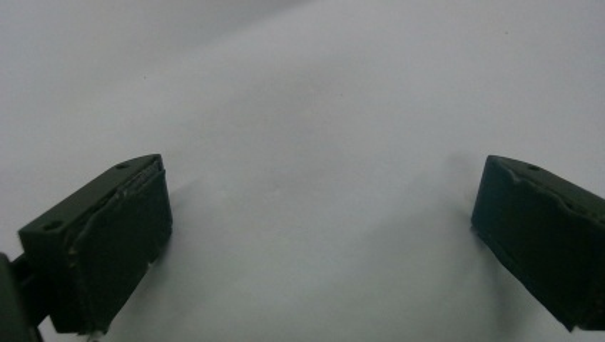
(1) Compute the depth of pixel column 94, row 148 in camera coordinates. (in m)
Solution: approximately 0.096 m
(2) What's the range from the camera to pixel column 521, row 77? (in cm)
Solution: approximately 12.0 cm
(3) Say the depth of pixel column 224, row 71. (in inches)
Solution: approximately 4.7 in
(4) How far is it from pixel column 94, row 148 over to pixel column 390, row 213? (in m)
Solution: approximately 0.095 m
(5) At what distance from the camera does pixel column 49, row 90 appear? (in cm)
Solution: approximately 11.6 cm
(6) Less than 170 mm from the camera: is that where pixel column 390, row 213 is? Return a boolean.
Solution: true
